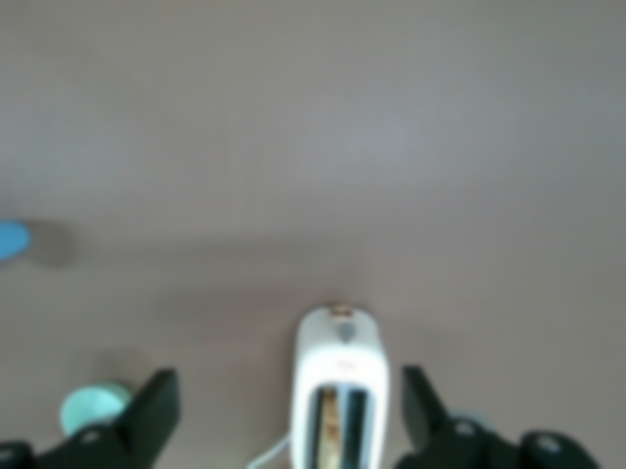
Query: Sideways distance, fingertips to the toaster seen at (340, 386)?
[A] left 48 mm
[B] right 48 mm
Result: B
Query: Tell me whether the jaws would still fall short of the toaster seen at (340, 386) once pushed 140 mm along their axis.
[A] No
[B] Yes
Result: B
